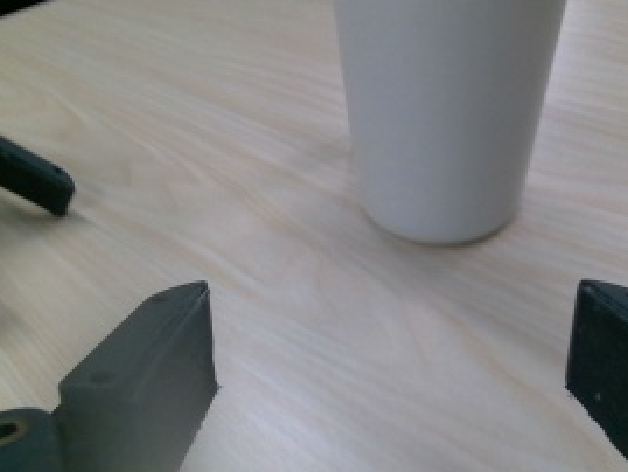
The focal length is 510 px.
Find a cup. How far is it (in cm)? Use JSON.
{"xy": [444, 59], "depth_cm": 14.7}
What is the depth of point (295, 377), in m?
0.169
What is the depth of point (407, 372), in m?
0.166
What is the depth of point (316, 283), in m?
0.198
